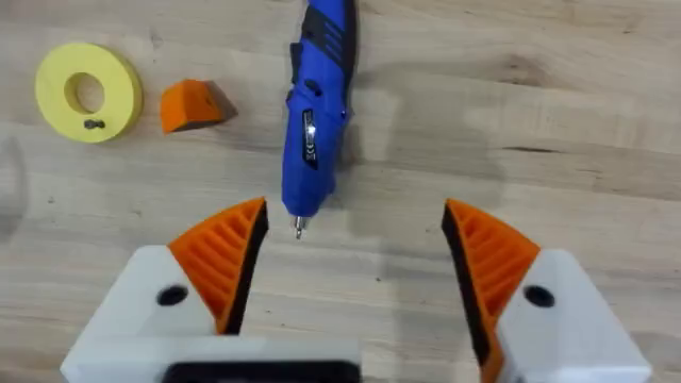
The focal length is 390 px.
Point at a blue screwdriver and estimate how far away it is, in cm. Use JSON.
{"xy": [317, 117], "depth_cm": 32.7}
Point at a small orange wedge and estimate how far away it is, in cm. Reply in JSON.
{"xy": [192, 106], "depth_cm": 30.0}
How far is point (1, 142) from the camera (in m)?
0.37
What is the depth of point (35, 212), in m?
0.39
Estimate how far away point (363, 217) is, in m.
0.39
